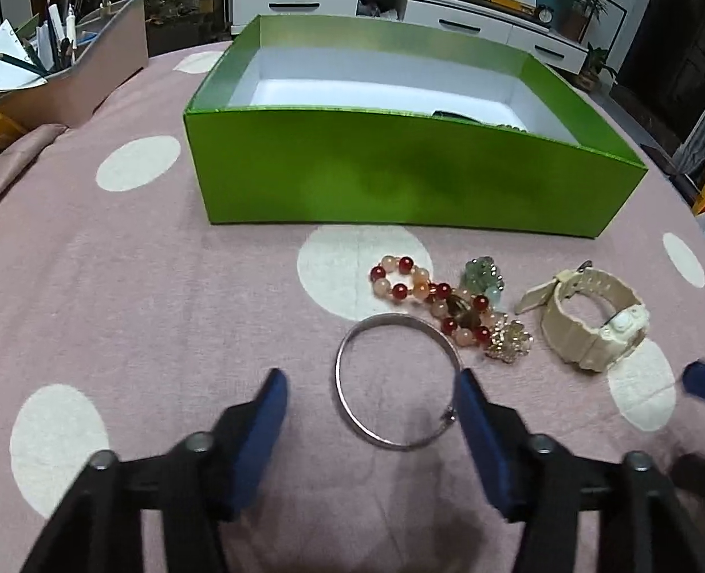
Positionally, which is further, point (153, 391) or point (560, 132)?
point (560, 132)

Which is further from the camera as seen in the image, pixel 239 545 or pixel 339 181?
pixel 339 181

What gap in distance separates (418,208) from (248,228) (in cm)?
9.7

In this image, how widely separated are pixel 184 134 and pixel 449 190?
211mm

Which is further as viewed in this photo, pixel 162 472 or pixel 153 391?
pixel 153 391

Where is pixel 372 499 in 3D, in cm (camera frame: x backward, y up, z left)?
(-12.2, -8.5, -0.7)

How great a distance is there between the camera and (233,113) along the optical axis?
135 mm

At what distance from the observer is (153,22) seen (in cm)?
117.6

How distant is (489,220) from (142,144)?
0.886ft

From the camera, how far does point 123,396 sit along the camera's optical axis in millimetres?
132

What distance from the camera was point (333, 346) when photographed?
159mm

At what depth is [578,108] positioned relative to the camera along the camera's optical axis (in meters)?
0.223

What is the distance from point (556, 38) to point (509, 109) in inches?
76.10

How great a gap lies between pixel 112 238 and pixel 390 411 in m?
0.188

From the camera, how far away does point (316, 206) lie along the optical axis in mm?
187

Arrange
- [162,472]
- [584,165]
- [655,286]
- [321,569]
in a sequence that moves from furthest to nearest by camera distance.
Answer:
[655,286], [584,165], [321,569], [162,472]

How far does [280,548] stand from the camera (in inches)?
4.20

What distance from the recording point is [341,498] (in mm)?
121

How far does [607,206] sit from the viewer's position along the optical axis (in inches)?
7.59

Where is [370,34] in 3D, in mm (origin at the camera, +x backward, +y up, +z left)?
(-267, 235, -14)

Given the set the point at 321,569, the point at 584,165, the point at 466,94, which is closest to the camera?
the point at 321,569

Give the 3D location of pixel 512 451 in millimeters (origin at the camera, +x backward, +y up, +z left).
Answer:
(-73, -41, -39)

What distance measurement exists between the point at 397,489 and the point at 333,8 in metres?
1.825
